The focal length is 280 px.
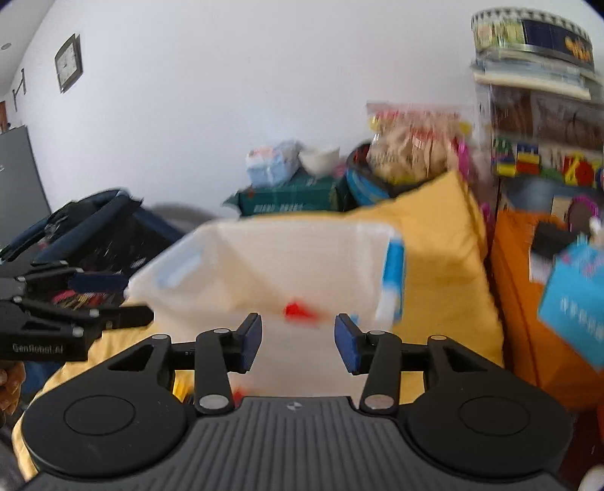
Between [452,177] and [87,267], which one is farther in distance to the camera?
[87,267]

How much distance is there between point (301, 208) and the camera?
660 mm

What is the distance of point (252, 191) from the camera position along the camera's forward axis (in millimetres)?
692

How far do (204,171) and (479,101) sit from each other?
0.888 m

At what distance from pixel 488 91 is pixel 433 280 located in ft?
1.136

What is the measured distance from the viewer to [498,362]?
0.243 metres

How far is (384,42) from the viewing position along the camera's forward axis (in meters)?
0.531

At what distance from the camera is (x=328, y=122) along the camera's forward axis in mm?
709

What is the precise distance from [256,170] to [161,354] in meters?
0.656

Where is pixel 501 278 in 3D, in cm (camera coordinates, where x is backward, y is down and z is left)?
(-35.6, 3.6, -31.3)

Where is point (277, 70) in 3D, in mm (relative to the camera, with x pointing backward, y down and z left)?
(-666, -522, 67)

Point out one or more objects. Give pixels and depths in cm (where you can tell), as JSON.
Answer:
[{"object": "yellow cloth", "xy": [446, 242], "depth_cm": 41.6}, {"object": "white box", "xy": [264, 264], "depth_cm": 39.1}, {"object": "cluttered shelf", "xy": [536, 113]}]

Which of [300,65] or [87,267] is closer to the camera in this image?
[300,65]

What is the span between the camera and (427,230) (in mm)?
447

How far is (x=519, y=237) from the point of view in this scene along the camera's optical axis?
30.9cm

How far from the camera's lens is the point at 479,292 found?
0.343 m

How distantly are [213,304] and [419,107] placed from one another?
644 millimetres

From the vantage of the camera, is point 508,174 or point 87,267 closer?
point 508,174
